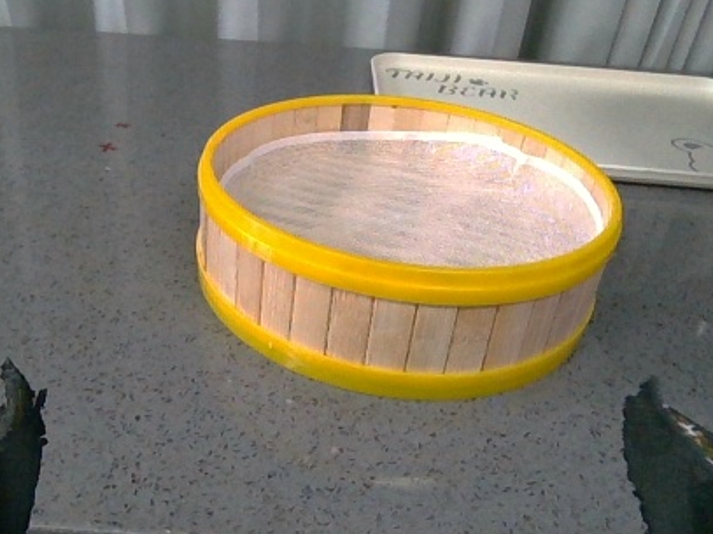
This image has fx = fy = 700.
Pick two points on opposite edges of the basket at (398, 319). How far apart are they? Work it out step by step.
Physical size ≈ 18.6 cm
Edge pixels: (201, 225), (601, 269)
Size in pixels = √((601 - 201)² + (269 - 225)²) = 402 px
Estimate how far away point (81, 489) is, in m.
0.263
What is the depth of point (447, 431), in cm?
29.6
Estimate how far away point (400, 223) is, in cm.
39.1
